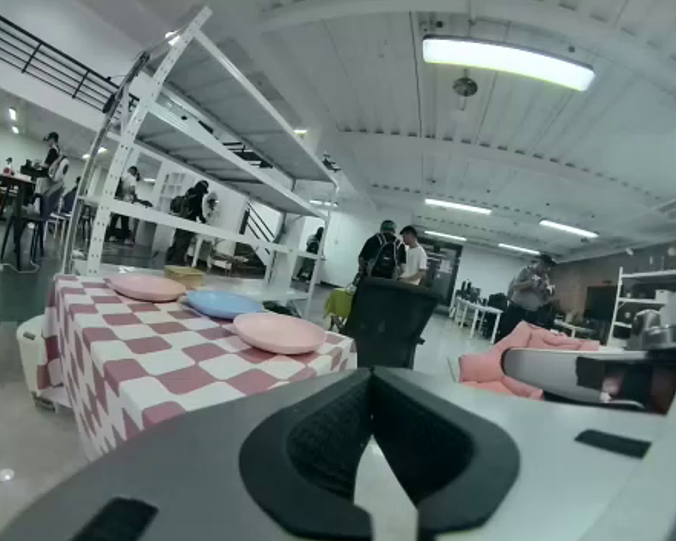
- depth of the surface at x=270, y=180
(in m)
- I'd estimate 1.520 m.
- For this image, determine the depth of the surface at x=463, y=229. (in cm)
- Looks like 504.3 cm.
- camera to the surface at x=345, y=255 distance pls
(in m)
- 5.778 m from the camera.
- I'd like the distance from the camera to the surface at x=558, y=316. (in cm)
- 464.7 cm from the camera.
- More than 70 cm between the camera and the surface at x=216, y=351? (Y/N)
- N
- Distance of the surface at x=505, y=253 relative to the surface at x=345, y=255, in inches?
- Somewhere around 158.5 in.
